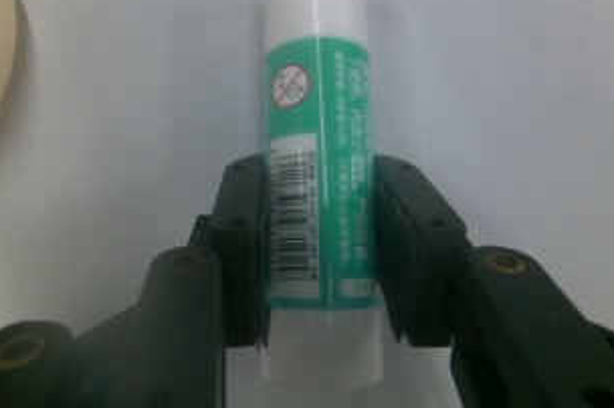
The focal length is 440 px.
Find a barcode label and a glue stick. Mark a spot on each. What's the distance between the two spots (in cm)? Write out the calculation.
Barcode label: at (295, 271), depth ~ 7.2 cm
Glue stick: at (324, 338), depth ~ 6.9 cm
Offset in the image plane ~ 1.1 cm
Depth offset = 7.2 - 6.9 = 0.3 cm
Distance = sqrt(offset in the image plane**2 + depth offset**2) = sqrt(1.1**2 + 0.3**2) = 1.1 cm
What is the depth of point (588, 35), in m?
0.122
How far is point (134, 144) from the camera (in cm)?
11.6
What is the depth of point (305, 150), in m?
0.077
